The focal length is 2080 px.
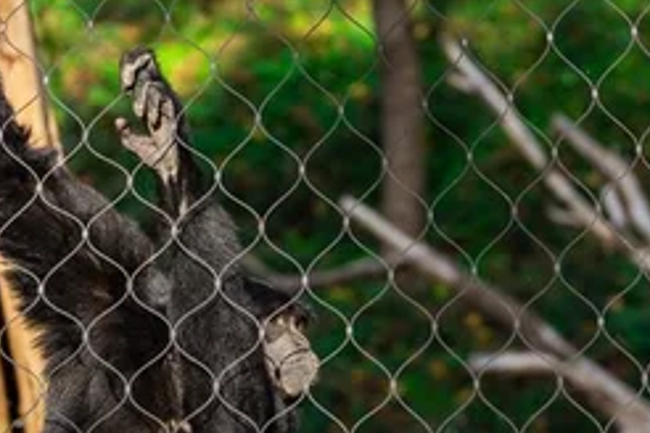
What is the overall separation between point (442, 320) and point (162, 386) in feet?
24.3

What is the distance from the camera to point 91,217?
5053 millimetres

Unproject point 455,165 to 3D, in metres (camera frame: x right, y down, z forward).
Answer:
(0.84, -0.33, 13.34)

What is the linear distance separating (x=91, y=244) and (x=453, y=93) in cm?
852

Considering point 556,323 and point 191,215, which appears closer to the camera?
point 191,215

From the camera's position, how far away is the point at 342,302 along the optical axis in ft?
40.5

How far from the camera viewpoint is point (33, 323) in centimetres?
522

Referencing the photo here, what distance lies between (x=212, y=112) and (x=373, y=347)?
231 cm

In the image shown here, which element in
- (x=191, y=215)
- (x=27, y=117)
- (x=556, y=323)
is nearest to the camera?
(x=191, y=215)

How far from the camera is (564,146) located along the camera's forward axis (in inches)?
514

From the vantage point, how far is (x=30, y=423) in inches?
222

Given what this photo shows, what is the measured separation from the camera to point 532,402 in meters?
11.7

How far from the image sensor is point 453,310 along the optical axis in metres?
12.6

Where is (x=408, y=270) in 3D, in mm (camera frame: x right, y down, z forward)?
(489, 319, 12224)

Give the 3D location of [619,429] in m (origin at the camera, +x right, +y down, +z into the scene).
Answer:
(1.47, 1.06, 10.39)

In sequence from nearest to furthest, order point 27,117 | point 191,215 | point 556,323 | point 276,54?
point 191,215
point 27,117
point 556,323
point 276,54

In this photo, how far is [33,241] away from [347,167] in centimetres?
804

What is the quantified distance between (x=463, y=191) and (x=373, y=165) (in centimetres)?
62

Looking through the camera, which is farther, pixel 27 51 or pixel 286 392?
pixel 27 51

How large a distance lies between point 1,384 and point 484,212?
763cm

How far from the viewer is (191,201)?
4.70 m

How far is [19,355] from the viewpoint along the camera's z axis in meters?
5.70

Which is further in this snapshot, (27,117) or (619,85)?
(619,85)
